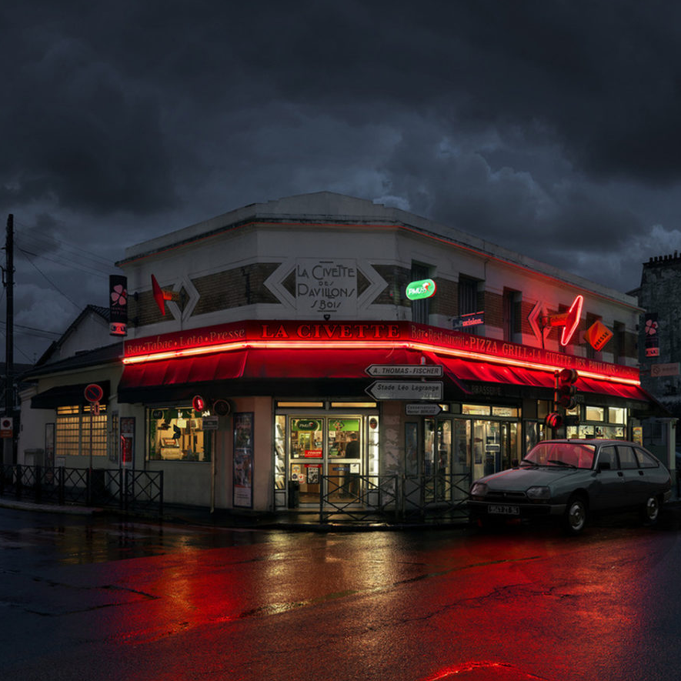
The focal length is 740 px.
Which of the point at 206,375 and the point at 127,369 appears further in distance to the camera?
the point at 127,369

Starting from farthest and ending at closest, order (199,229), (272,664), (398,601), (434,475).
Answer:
(199,229)
(434,475)
(398,601)
(272,664)

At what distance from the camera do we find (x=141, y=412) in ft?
68.7

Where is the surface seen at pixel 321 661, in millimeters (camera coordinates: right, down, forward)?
(-142, 2373, 5469)

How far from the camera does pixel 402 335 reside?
17.6m

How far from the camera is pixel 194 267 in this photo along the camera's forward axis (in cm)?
2014

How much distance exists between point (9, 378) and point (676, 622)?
84.5 ft

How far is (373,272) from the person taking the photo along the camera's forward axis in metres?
18.4

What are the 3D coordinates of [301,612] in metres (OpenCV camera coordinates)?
(-0.38, 2.62, 7.14)

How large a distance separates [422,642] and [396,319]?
498 inches

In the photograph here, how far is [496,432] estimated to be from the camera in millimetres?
21187

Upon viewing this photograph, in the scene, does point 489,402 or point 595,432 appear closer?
point 489,402

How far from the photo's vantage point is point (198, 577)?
30.1ft

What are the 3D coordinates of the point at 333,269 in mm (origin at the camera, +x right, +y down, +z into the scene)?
(-170, -1746, 18331)

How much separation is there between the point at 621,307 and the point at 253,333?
58.2 feet

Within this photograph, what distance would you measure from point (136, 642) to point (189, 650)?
0.59 m

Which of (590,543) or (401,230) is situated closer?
(590,543)

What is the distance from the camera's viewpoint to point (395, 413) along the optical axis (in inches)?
697

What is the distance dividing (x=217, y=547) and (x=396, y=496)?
16.0 feet

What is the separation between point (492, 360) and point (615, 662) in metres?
15.4

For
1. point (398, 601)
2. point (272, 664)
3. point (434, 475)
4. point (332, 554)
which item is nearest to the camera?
point (272, 664)

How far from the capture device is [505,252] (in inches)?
888

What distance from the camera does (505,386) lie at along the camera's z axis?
63.8 feet
